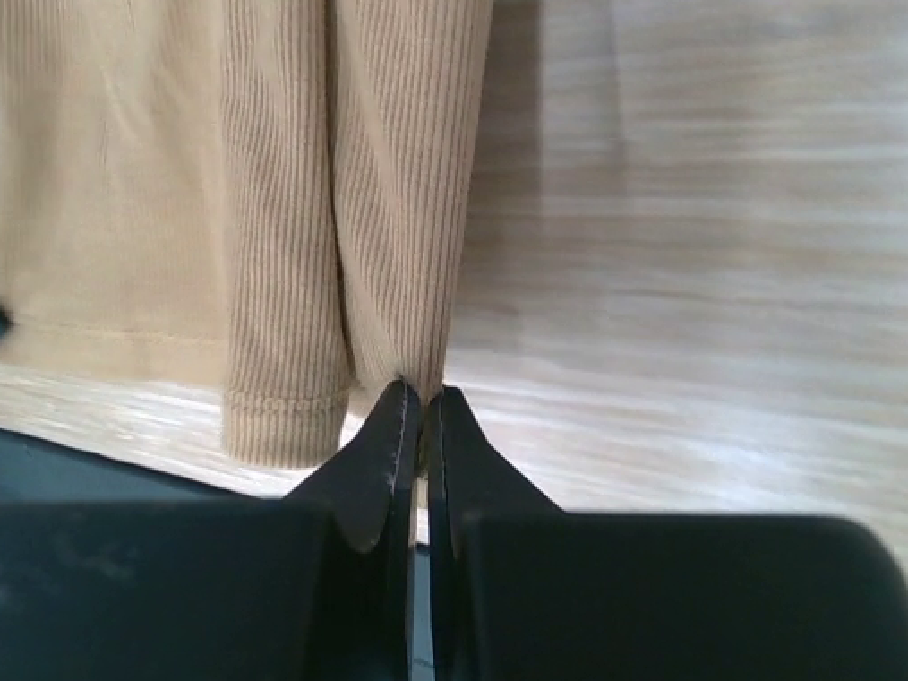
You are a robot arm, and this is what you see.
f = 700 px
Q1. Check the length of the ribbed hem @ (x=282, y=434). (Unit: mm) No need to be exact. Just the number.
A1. 26

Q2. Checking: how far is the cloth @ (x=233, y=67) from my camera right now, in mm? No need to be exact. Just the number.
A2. 147

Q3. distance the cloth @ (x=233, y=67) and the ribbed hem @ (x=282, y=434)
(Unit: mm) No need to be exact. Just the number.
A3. 79

